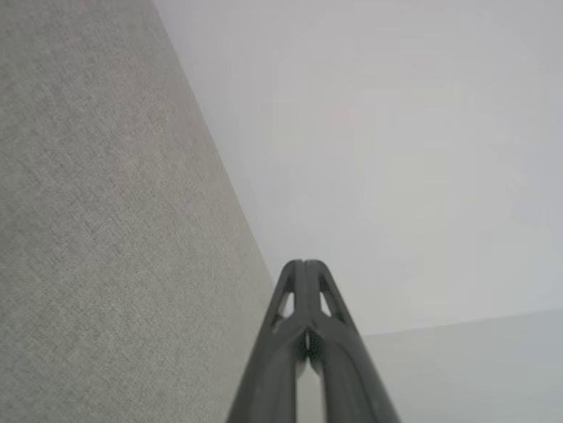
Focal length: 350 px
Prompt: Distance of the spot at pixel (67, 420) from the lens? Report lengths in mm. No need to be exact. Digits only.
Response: 161

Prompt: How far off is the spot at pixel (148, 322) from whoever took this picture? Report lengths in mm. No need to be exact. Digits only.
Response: 220

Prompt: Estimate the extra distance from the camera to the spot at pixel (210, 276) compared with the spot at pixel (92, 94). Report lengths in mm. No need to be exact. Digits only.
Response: 84

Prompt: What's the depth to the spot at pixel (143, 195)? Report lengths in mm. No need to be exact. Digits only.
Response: 244

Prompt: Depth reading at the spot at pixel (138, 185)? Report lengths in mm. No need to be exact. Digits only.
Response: 242

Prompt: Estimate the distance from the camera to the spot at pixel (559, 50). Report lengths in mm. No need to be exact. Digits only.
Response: 369

